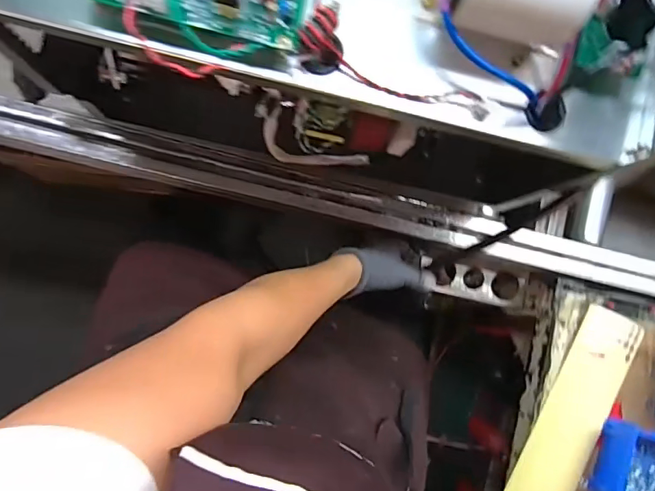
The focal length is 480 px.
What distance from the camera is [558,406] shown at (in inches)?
21.53

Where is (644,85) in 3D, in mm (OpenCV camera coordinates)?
(232, -116, 348)

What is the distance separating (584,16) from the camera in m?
0.278

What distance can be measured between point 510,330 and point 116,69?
611 mm

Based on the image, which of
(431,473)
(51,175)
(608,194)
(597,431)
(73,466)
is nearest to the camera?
(73,466)

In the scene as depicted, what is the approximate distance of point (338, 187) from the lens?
0.559 m

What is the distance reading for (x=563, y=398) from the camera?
1.796 ft

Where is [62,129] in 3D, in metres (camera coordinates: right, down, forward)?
(-0.289, -0.125, 0.556)

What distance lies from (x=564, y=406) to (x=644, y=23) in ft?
1.367

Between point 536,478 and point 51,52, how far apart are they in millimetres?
663

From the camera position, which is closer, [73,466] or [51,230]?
[73,466]

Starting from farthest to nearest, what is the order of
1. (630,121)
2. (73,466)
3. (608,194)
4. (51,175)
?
(51,175) → (608,194) → (630,121) → (73,466)

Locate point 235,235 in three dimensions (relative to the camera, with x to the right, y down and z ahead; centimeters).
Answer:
(-23.6, -2.3, 126.2)

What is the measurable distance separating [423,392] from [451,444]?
428mm

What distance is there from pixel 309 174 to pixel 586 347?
388 millimetres

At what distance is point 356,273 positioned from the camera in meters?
0.496

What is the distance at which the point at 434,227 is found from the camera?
0.576m

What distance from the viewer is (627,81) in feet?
1.111

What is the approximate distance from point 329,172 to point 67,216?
0.891 metres

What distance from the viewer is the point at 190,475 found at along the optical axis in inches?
7.58

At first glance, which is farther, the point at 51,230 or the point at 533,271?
the point at 51,230

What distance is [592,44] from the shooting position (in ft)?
1.050
